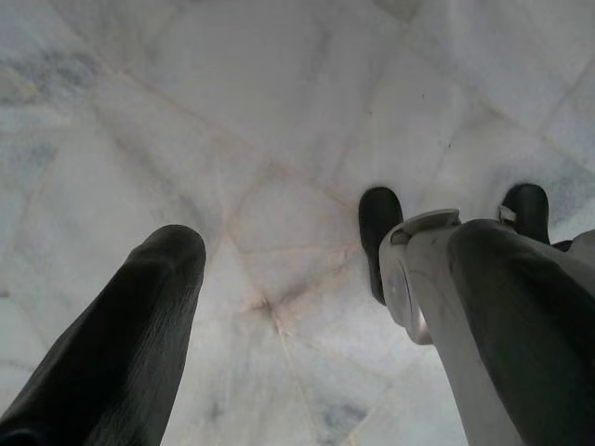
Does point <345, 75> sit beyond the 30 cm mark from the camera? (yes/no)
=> yes
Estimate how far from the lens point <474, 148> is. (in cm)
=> around 56.5 cm
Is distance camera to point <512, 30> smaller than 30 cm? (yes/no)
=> no
